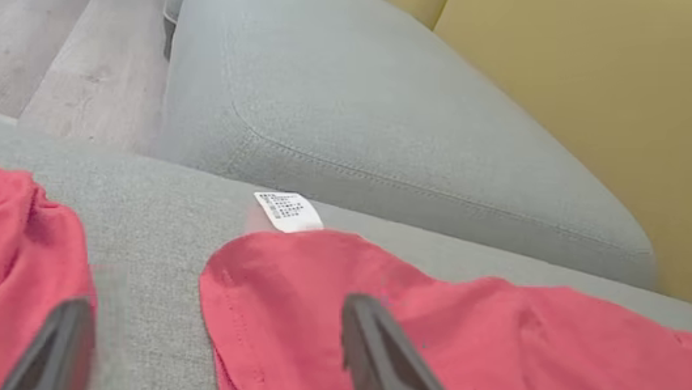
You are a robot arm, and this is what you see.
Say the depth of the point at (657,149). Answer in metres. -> 0.941 m
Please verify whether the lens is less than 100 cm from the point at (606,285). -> Yes
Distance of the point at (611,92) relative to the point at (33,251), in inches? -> 38.9 in
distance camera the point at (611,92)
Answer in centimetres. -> 105.9 cm
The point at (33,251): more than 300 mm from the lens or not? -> No
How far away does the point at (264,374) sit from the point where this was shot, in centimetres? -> 25.2 cm
